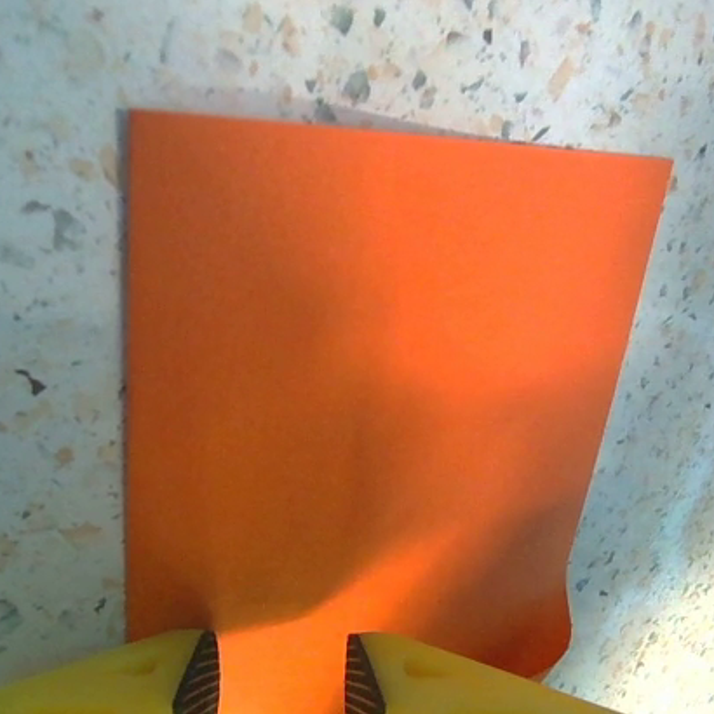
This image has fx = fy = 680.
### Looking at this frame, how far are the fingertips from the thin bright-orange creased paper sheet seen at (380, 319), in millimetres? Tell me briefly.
Around 48 millimetres, I'd say.

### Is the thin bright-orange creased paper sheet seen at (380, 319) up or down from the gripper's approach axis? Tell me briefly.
It's up in the gripper's frame.

